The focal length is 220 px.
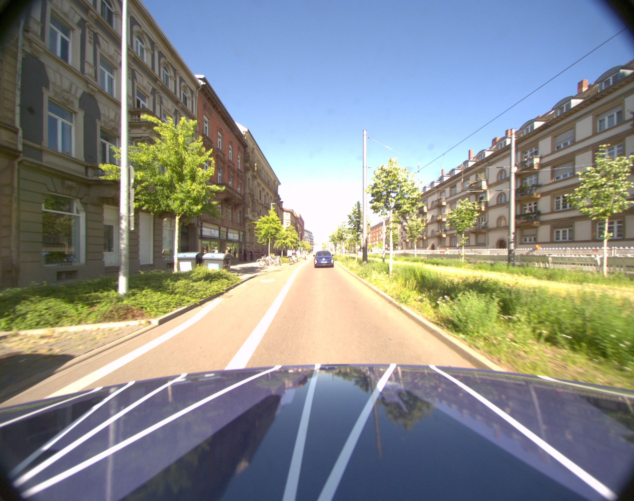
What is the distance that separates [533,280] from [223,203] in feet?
88.0

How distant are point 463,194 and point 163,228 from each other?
143ft

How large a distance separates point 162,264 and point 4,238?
25.5 ft

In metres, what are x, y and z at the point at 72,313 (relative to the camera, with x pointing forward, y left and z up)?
(4.89, 5.40, -1.34)

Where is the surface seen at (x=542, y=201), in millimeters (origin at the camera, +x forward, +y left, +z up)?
(24672, -24880, 5667)

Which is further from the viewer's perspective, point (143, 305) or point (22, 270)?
point (22, 270)

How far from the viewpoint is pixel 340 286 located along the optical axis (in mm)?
10244

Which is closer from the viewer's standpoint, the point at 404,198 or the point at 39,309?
the point at 39,309

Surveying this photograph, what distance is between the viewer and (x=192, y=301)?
6.67 meters

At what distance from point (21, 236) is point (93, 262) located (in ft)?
9.15

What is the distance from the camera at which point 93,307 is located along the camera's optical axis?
5.14 meters

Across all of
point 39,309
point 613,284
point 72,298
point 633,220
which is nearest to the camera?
point 39,309

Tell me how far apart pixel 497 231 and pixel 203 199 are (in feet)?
120

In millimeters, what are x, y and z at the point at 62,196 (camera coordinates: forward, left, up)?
(9630, 11060, 2452)

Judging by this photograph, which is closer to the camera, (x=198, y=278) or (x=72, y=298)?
(x=72, y=298)

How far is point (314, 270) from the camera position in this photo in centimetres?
1822

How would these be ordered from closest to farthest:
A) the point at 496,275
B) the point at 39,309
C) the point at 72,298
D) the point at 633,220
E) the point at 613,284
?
1. the point at 39,309
2. the point at 72,298
3. the point at 613,284
4. the point at 496,275
5. the point at 633,220

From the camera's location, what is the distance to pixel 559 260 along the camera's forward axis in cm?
1271

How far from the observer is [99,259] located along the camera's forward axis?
11172 mm

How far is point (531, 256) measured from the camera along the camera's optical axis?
55.5 ft

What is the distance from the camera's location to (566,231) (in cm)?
2248

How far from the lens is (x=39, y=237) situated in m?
8.83

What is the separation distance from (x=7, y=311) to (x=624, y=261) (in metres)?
21.0
